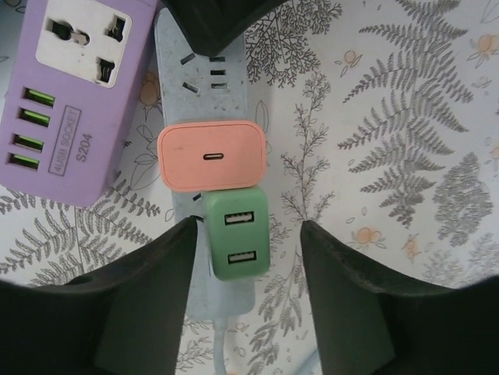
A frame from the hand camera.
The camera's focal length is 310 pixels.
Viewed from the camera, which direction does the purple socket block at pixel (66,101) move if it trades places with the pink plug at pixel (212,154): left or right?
right
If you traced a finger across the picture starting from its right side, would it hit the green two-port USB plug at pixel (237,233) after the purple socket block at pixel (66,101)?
no
